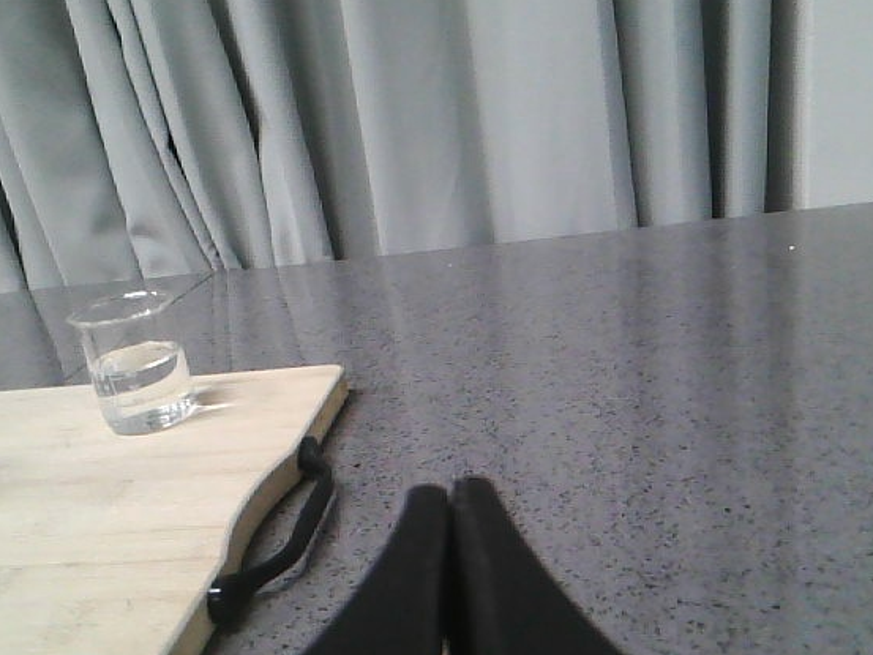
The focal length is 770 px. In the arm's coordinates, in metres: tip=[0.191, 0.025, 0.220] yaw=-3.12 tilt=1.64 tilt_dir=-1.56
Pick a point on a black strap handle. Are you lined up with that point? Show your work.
Black strap handle: at (305, 526)
Spot straight below the gripper: below the picture
Error right in the picture ≈ -0.071 m
Error up in the picture ≈ 0.154 m
Picture right, in the arm's axes = (cos(yaw), sin(yaw)) = (cos(-3.12), sin(-3.12)) = (-1.000, -0.022)
Picture up, in the arm's axes = (-sin(yaw), cos(yaw)) = (0.022, -1.000)
Move = error right · picture right + error up · picture up = -0.071 · (-1.000, -0.022) + 0.154 · (0.022, -1.000) = (0.074, -0.152) m
Target = tip + move = (0.191, 0.025) + (0.074, -0.152) = (0.265, -0.127) m
Length of the move = √(0.074² + (-0.152)²) = 0.169 m
Lined up (within 0.02 m)? 0.169 ≥ 0.02, so no
